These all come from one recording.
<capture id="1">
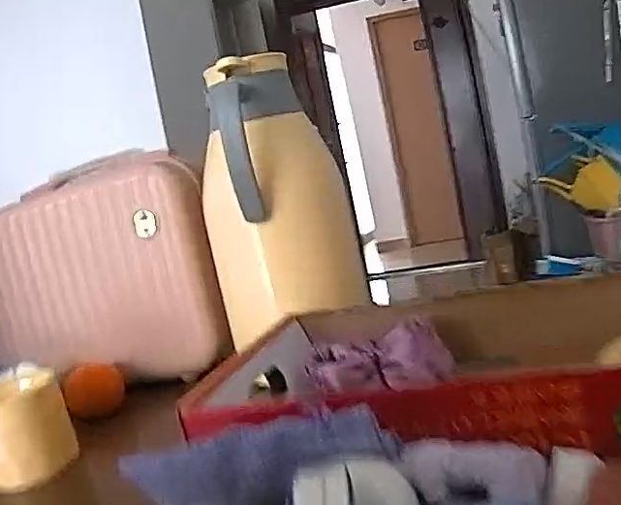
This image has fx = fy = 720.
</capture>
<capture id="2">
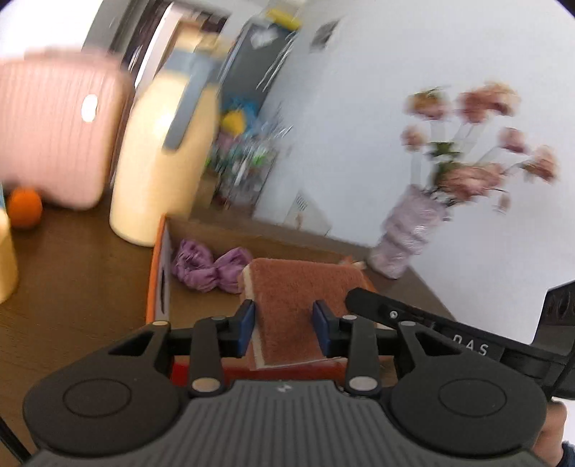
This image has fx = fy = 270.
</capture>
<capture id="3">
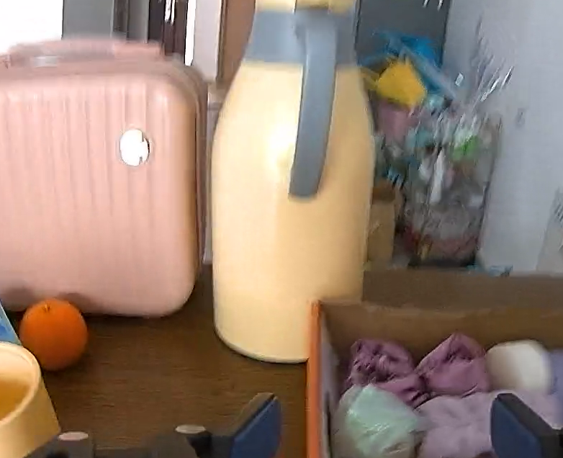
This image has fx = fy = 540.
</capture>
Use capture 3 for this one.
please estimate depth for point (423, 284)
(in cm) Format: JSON {"result_cm": 59.1}
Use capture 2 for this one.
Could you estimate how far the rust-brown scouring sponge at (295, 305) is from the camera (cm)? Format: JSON {"result_cm": 14.9}
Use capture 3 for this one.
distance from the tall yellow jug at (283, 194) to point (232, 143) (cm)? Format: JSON {"result_cm": 5.7}
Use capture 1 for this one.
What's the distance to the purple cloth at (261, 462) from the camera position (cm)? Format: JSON {"result_cm": 33.9}
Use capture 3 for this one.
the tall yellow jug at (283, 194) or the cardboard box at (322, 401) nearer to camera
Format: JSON {"result": "cardboard box"}
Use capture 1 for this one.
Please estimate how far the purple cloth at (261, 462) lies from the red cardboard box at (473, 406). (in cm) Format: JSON {"result_cm": 11.6}
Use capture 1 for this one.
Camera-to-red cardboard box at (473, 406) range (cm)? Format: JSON {"result_cm": 36.7}
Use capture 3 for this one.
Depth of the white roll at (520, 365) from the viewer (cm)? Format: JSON {"result_cm": 37.1}
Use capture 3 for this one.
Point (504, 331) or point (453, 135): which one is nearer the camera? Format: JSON {"result": "point (504, 331)"}
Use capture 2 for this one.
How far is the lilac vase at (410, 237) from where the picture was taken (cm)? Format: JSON {"result_cm": 60.5}
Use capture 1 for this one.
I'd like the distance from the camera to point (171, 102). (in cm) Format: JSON {"result_cm": 309.6}
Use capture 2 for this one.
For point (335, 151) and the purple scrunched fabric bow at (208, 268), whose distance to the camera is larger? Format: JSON {"result": "point (335, 151)"}
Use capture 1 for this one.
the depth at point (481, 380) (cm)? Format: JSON {"result_cm": 36.3}
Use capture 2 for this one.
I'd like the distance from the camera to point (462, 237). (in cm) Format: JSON {"result_cm": 68.5}
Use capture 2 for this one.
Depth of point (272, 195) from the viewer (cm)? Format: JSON {"result_cm": 192.5}
